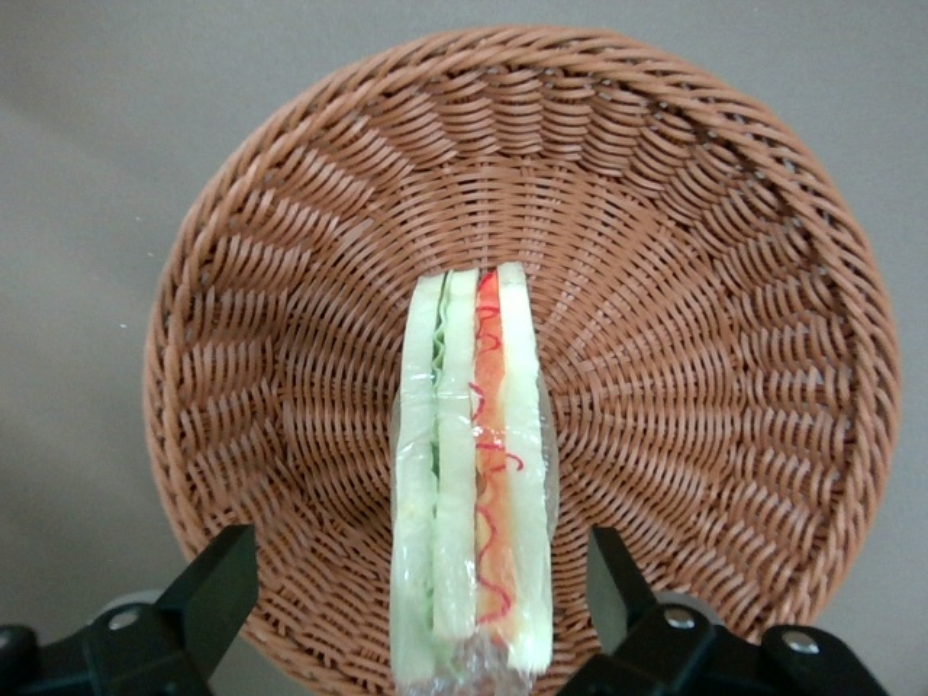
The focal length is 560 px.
is the basket at pixel [276, 348] left of the jaws Yes.
Quick check: fingertips to the basket at pixel [276, 348], along the approach axis, how far in metres? 0.110
What tool-frame translation puts the tip on the sandwich at pixel [471, 480] in metres? Positive means right and up and forward. +0.014, +0.009, +0.021
Up or down relative to the camera picture to get the arm pointing at the basket at pixel [276, 348]? up
